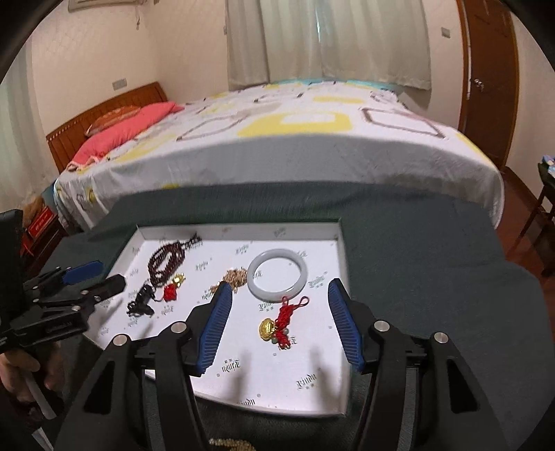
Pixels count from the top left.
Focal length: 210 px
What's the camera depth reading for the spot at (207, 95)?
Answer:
160.8 cm
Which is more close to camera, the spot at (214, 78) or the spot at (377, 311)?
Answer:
the spot at (377, 311)
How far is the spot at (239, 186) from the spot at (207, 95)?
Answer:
178.4 cm
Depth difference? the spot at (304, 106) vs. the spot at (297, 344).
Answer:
41.9 cm
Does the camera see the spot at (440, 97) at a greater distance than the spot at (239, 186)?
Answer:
yes
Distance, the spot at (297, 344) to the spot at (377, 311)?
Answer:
8.9 cm
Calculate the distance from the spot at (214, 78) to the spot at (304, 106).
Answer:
148.4 cm
